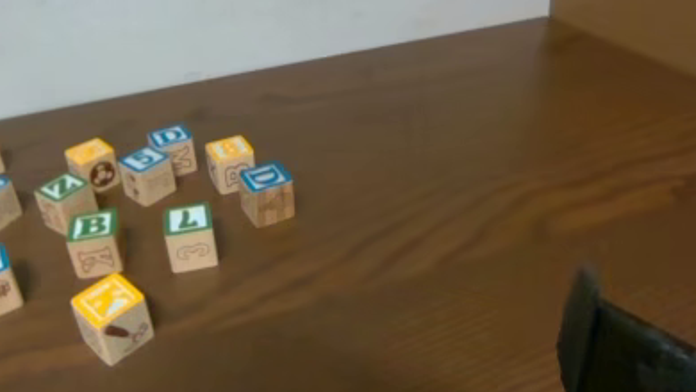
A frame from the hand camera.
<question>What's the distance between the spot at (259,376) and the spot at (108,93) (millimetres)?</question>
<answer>396</answer>
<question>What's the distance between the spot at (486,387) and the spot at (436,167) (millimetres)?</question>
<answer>202</answer>
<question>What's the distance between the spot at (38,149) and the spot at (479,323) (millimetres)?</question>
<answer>399</answer>
